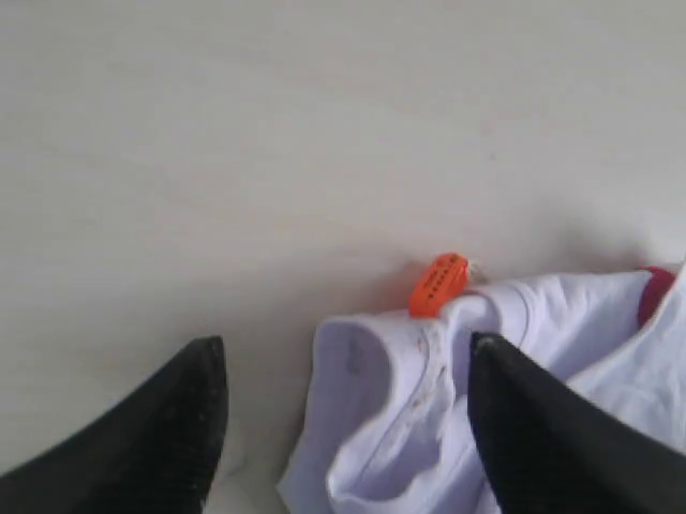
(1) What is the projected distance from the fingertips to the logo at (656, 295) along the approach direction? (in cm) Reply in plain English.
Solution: 15.5 centimeters in the pointing direction.
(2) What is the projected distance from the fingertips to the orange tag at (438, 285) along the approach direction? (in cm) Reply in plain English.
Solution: 9.9 centimeters in the pointing direction.
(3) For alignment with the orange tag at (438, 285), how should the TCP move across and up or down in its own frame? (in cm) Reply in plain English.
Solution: Go 3.9 centimeters to the right and 2.7 centimeters down.
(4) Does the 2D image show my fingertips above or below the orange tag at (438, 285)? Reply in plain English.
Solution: In the 2D image, the fingertips are below the orange tag at (438, 285).
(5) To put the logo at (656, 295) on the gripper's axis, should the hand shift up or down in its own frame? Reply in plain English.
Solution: For pointing at the logo at (656, 295), the required vertical shift in the tool frame is down.
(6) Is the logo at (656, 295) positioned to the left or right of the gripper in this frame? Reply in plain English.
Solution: I'm going with right.
